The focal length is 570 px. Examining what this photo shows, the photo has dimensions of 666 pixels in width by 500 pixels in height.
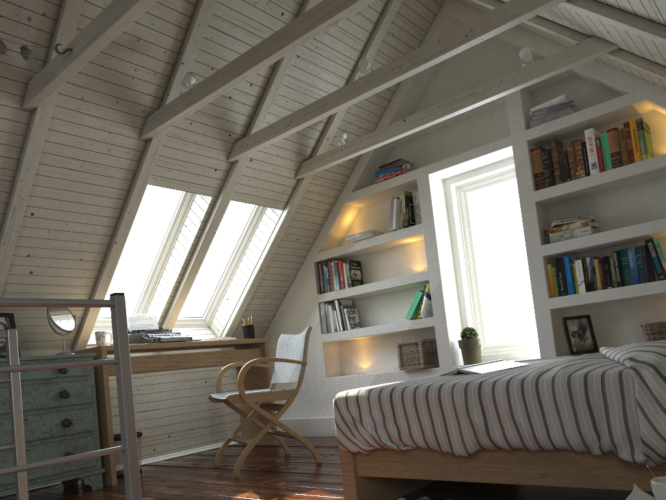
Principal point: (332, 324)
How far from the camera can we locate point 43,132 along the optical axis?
2732mm

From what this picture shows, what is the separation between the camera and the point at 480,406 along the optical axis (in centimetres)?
168

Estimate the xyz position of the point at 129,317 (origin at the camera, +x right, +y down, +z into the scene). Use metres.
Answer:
(-1.38, -0.05, 3.87)

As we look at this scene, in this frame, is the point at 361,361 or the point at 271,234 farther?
the point at 361,361

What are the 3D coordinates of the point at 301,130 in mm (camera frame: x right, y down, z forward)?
(-208, -1278, 3774)

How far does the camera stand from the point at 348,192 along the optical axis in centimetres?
438

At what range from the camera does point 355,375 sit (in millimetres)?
4374

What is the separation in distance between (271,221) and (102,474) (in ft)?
6.79

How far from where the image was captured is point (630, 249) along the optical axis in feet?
10.6

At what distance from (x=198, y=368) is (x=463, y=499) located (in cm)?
259

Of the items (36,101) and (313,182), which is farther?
(313,182)

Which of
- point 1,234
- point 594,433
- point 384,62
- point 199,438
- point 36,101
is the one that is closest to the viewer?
point 594,433

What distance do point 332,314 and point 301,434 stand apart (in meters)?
1.02

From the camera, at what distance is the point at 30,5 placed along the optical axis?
241cm

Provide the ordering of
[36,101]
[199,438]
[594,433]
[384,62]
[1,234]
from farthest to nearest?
[199,438]
[384,62]
[1,234]
[36,101]
[594,433]

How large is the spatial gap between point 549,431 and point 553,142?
2.42 metres

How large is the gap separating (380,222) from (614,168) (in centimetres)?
175

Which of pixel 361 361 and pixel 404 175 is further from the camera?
pixel 361 361

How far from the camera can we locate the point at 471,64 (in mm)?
3924

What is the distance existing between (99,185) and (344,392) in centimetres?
198

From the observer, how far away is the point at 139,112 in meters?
3.01

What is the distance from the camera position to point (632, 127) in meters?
3.12

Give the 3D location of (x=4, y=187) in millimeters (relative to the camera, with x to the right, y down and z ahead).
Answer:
(-1621, -674, 2825)
